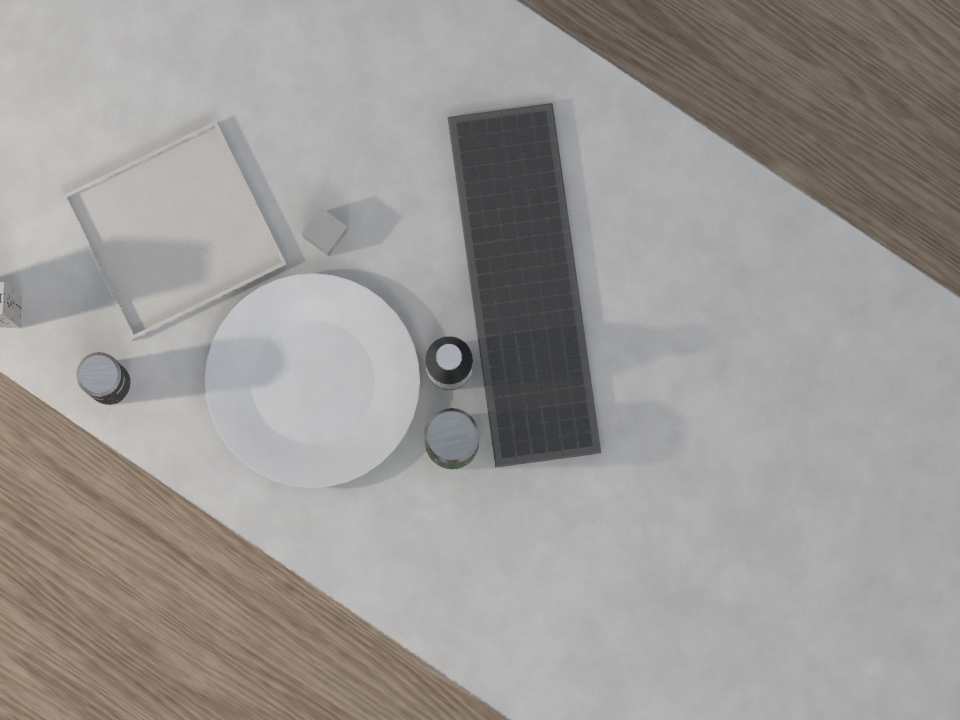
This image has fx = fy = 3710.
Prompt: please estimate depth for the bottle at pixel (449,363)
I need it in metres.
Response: 4.39

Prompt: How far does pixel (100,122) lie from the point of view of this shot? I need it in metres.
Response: 4.56

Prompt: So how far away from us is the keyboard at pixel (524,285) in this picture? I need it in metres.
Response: 4.53

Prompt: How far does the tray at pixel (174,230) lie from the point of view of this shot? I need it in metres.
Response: 4.55

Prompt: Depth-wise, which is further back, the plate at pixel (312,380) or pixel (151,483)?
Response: pixel (151,483)

